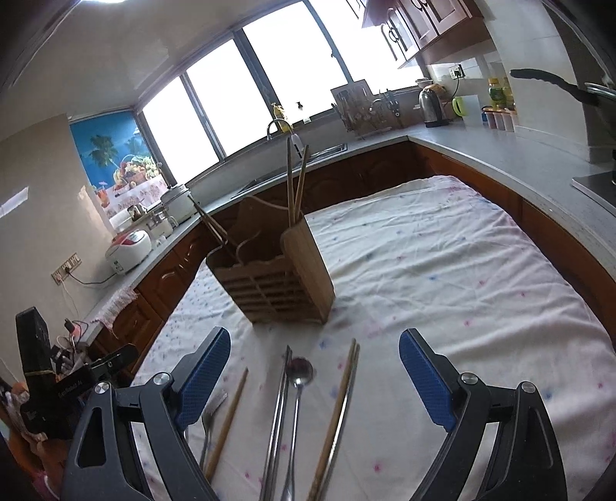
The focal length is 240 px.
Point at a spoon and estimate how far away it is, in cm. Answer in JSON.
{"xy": [300, 371], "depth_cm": 25.5}
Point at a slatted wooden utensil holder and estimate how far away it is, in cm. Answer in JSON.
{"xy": [274, 275], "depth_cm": 29.3}
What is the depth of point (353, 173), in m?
1.227
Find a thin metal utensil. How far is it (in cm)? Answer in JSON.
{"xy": [216, 400], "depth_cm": 26.8}
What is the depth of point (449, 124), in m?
0.975
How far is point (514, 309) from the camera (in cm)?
19.4
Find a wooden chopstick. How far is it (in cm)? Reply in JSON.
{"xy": [216, 454], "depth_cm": 19.6}
